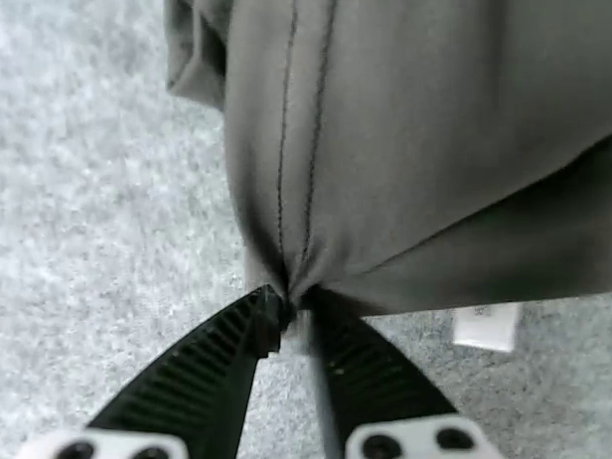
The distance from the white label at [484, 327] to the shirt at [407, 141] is 6.7 centimeters.
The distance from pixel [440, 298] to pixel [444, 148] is 4.2 centimeters.
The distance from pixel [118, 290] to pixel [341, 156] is 7.5 centimeters.
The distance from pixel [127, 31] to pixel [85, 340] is 9.1 centimeters.
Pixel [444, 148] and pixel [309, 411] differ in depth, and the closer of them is pixel [444, 148].
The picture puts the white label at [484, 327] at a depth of 14.0 centimeters.
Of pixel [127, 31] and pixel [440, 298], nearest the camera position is pixel [127, 31].
